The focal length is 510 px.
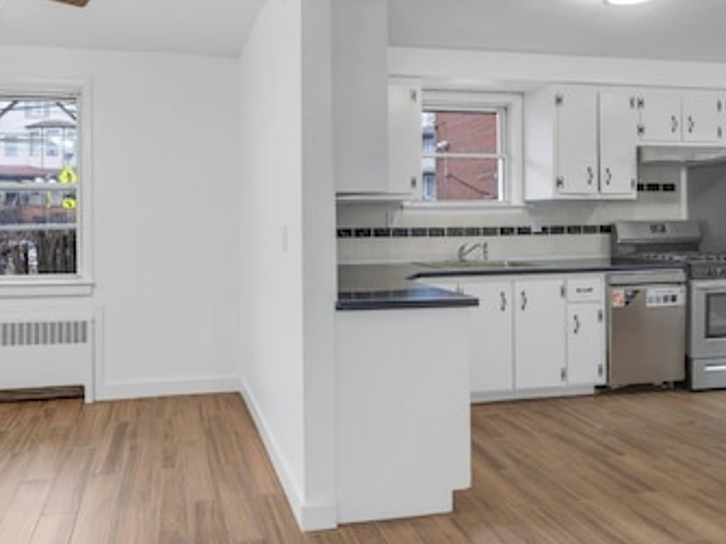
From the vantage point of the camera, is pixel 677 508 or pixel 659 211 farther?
pixel 659 211

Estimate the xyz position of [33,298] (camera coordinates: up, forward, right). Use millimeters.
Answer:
(-190, 3142, -2302)

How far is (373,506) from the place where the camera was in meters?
2.33

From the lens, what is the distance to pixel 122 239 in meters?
3.33

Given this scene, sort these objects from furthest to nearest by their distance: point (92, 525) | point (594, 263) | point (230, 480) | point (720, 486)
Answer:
point (594, 263)
point (720, 486)
point (230, 480)
point (92, 525)

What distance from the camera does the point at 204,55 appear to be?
3.39 m

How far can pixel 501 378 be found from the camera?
395 centimetres

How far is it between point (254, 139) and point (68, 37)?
144cm

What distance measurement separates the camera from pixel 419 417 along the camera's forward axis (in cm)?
237

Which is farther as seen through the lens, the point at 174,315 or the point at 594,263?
the point at 594,263

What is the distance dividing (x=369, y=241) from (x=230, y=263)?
1115mm

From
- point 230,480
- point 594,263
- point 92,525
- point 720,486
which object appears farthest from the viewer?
point 594,263

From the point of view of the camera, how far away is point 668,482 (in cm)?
296

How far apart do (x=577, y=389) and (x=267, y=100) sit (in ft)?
10.1

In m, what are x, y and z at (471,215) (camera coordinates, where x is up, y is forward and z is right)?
(0.49, 4.45, 0.80)

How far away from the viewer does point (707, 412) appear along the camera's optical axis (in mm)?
4014

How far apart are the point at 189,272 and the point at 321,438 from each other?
1.86 metres

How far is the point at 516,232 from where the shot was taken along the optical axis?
459cm

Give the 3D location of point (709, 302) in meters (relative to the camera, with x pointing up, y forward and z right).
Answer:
(-0.17, 4.48, 2.42)

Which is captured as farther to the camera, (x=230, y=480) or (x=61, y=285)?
(x=61, y=285)

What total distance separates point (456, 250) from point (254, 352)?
1.96m

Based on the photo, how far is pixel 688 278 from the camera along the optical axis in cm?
442

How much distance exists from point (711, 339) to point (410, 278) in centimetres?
235
